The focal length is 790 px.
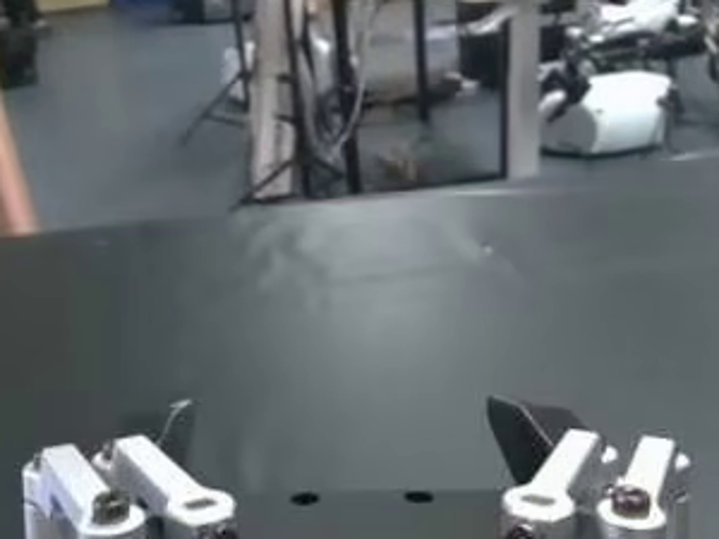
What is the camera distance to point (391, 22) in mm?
4086

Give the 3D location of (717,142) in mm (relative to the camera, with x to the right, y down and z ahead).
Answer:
(1261, -452, 2850)

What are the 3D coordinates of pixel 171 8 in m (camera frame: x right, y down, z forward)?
(-1.516, -2.095, 6.143)

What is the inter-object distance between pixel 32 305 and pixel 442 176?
2424 millimetres

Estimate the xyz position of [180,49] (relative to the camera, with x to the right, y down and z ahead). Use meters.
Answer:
(-1.213, -1.491, 5.199)

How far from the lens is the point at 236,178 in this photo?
303.3cm

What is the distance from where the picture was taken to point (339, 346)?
44.3 cm

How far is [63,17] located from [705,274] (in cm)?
669.7

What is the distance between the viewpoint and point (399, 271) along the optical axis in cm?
51.3

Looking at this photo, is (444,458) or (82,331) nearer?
(444,458)

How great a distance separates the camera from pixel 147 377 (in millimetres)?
429

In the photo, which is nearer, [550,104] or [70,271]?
[70,271]

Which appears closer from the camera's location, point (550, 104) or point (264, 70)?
point (550, 104)

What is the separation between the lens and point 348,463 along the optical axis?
1.183 ft

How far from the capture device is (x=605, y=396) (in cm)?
39.1

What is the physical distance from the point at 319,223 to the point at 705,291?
0.854 feet

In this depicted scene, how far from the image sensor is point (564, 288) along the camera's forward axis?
482 millimetres

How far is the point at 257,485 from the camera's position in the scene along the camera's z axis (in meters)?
0.35

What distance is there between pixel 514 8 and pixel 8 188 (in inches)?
42.15

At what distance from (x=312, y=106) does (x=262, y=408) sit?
2.05 m

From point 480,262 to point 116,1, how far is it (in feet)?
21.15

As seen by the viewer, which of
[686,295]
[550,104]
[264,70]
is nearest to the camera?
[686,295]

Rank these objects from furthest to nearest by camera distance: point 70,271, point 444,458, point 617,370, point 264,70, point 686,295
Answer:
point 264,70 → point 70,271 → point 686,295 → point 617,370 → point 444,458
